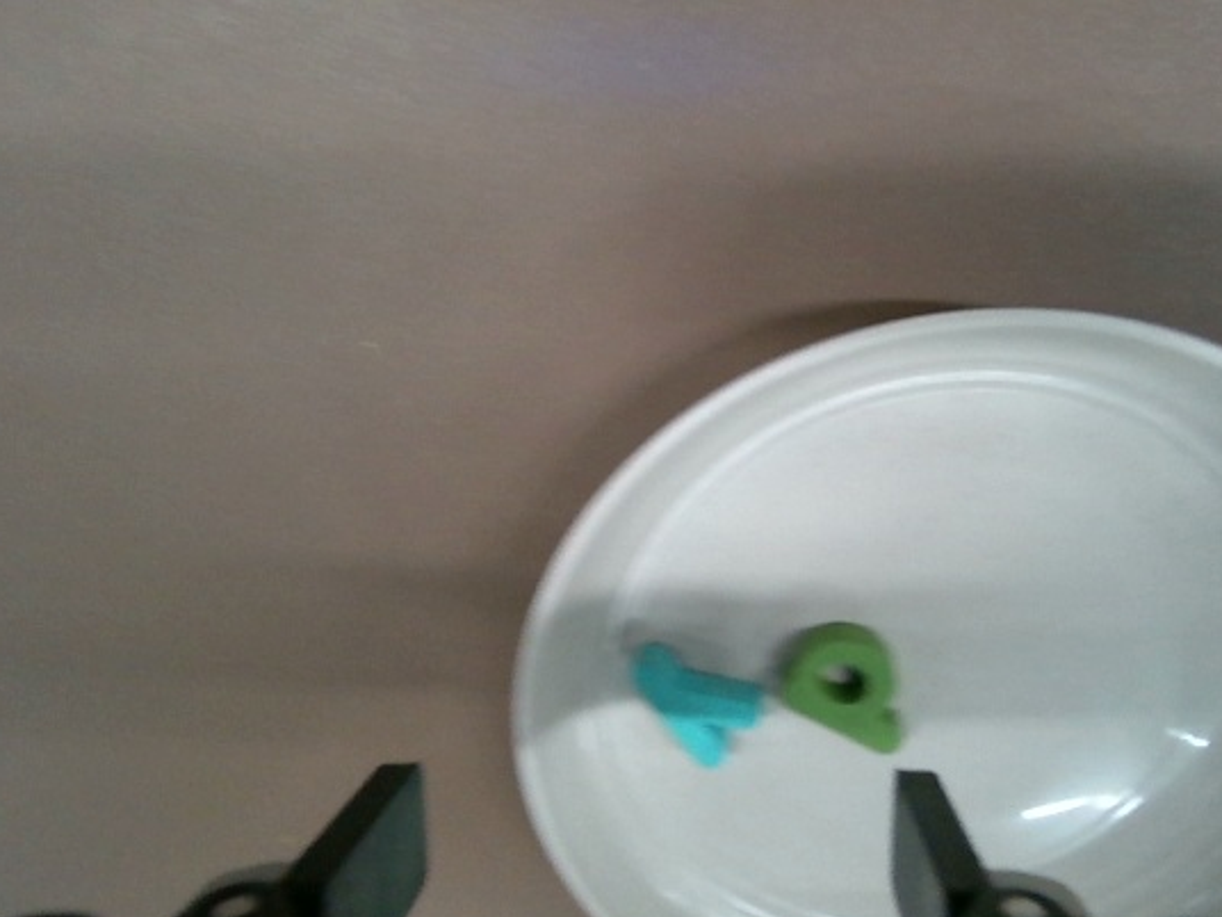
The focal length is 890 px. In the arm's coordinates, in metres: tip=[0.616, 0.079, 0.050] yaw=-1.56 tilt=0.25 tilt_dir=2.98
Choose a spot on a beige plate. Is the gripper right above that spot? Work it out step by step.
Beige plate: pixel (1084, 473)
Going straight down, the gripper lands at: (683, 665)
Offset right in the image: about 0.087 m
Offset up in the image: about 0.047 m
Image right, in the arm's axes = (cos(yaw), sin(yaw)) = (cos(-1.56), sin(-1.56)) = (0.011, -1.000)
Image up, in the arm's axes = (-sin(yaw), cos(yaw)) = (1.000, 0.011)
Move = offset right * image right + offset up * image up = 0.087 * (0.011, -1.000) + 0.047 * (1.000, 0.011) = (0.048, -0.086) m
New position = tip + move = (0.616, 0.079) + (0.048, -0.086) = (0.664, -0.007) m
Length of the move = sqrt(0.048^2 + (-0.086)^2) = 0.098 m
Lined up (within 0.02 m)? 0.098 >= 0.02, so no
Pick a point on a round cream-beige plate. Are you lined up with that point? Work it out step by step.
Round cream-beige plate: pixel (1175, 498)
Going straight down, the gripper lands at: (683, 665)
Offset right in the image: about 0.106 m
Offset up in the image: about 0.042 m
Image right, in the arm's axes = (cos(yaw), sin(yaw)) = (cos(-1.56), sin(-1.56)) = (0.011, -1.000)
Image up, in the arm's axes = (-sin(yaw), cos(yaw)) = (1.000, 0.011)
Move = offset right * image right + offset up * image up = 0.106 * (0.011, -1.000) + 0.042 * (1.000, 0.011) = (0.043, -0.106) m
New position = tip + move = (0.616, 0.079) + (0.043, -0.106) = (0.659, -0.027) m
Length of the move = sqrt(0.043^2 + (-0.106)^2) = 0.114 m
Lined up (within 0.02 m)? 0.114 >= 0.02, so no
